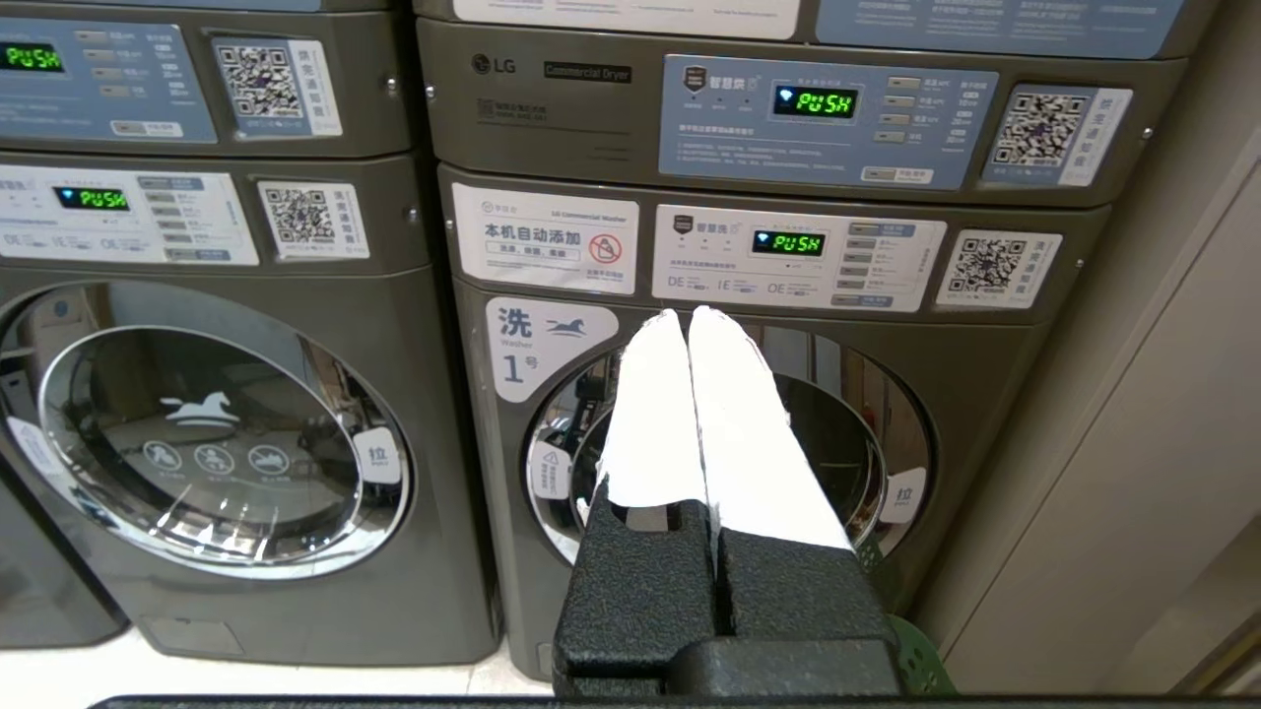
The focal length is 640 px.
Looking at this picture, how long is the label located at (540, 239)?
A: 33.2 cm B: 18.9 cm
B
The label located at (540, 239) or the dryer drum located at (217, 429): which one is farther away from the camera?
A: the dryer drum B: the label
A
